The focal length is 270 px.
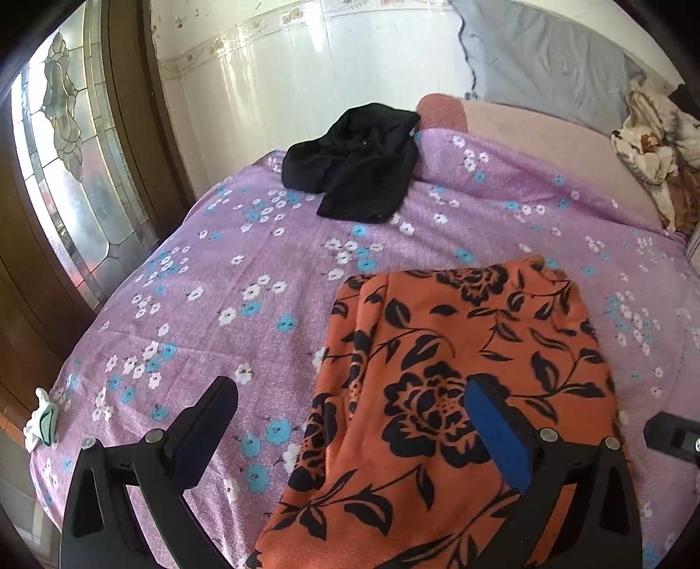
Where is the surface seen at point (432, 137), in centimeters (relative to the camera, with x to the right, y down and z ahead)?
(16.6, -32.5, 44.4)

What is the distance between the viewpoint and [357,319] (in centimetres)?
19.4

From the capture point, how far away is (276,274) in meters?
0.326

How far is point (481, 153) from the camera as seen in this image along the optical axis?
0.412 m

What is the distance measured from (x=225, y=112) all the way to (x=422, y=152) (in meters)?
0.735

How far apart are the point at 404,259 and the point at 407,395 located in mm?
214

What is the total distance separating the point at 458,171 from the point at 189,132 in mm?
973

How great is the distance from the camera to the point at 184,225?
1.655 feet

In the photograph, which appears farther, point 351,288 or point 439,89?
point 439,89

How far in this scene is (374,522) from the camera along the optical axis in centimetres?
8.6

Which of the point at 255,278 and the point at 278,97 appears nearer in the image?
the point at 255,278

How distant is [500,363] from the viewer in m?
0.152

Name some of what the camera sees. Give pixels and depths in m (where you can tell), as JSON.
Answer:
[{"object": "purple flowered bedsheet", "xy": [219, 285], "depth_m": 0.327}, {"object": "rumpled patterned cloth", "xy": [652, 145]}, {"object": "crumpled black garment", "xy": [355, 171], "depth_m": 0.412}, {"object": "white tiled wall", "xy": [306, 79], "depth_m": 0.603}]

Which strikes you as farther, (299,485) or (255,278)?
(255,278)

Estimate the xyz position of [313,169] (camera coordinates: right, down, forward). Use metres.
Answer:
(-0.062, -0.226, 0.420)

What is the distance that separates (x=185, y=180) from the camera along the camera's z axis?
811mm

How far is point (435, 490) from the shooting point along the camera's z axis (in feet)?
0.317

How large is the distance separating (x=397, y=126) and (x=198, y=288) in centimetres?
48.2
